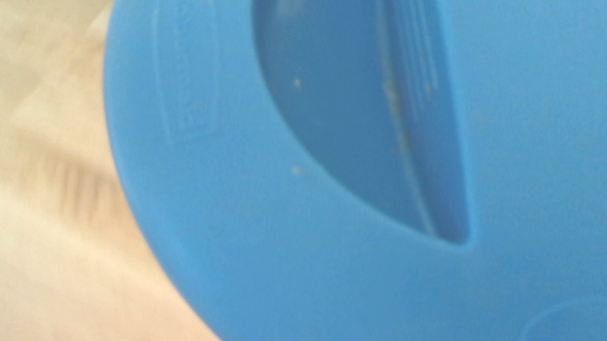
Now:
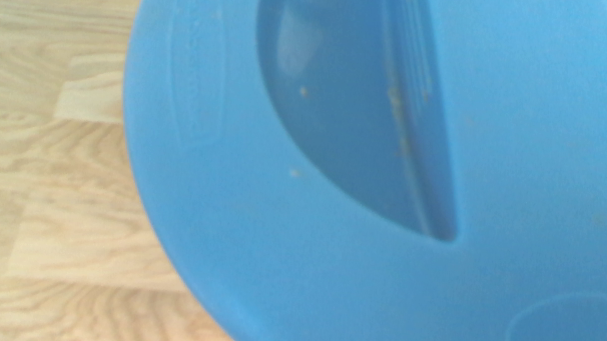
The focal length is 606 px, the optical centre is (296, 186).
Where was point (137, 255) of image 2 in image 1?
[97, 126]
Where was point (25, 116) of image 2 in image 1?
out of view
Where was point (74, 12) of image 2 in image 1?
out of view
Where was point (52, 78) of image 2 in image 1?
out of view
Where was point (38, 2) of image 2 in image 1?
out of view
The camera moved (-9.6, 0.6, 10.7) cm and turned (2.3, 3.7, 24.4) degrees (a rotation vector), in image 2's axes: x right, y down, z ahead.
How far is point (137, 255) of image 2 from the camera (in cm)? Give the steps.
Match in image 1: (97, 126)
Lens distortion: small
With the camera's turn undone = (97, 126) rotated by (-2.3, -3.7, -24.4) degrees = (52, 246)
Shift in x = 52 − 137 = -85 px
Pixels from centre = 52 − 296 = -244 px
Depth = (focal length × move right − pixels from centre × move ahead) ÷ shift = (606 × (-9.6) − (-244) × 10.7) ÷ (-85) = (-5817.6 − (-2610.8)) ÷ (-85) = -3206.8 ÷ (-85) = 37.7 cm
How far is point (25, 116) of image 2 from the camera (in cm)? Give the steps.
Match in image 1: out of view, so can't triangulate
Depth ≈ 42.8 cm
